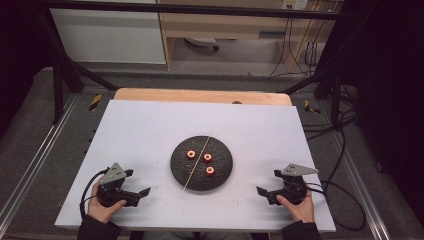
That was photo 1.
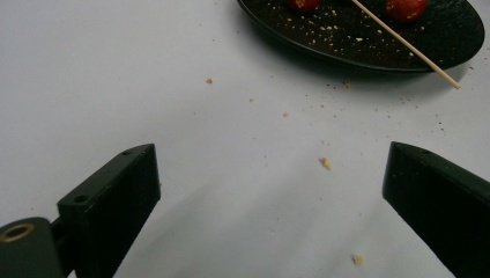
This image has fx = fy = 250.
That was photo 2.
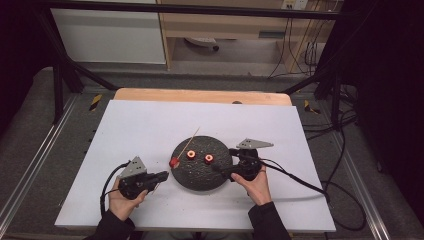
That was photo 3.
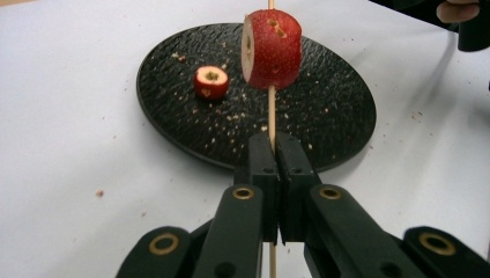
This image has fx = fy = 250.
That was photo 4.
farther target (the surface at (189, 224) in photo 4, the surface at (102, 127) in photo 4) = surface at (102, 127) in photo 4
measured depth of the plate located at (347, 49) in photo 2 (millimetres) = 183
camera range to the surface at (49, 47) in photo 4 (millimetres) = 253
